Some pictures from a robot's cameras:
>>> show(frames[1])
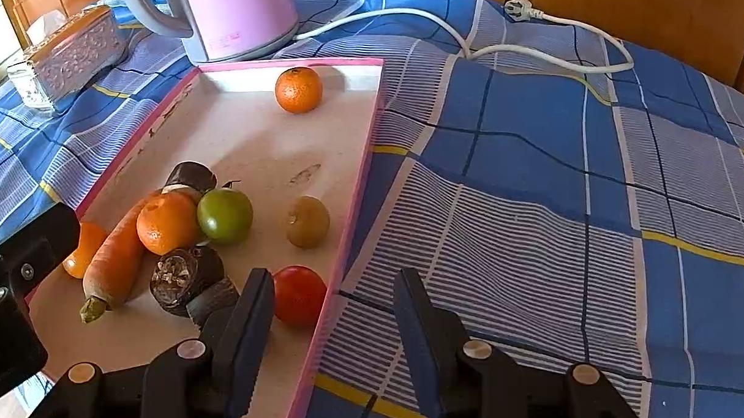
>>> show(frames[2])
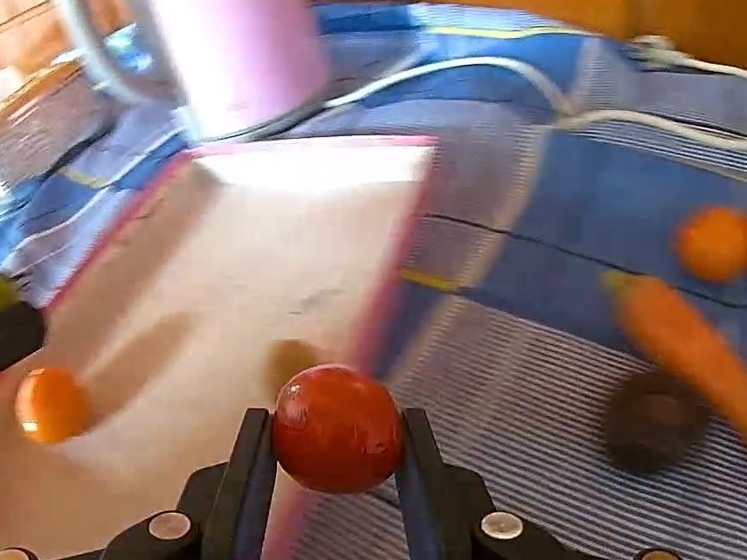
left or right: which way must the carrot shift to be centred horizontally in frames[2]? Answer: left
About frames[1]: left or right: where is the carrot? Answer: left
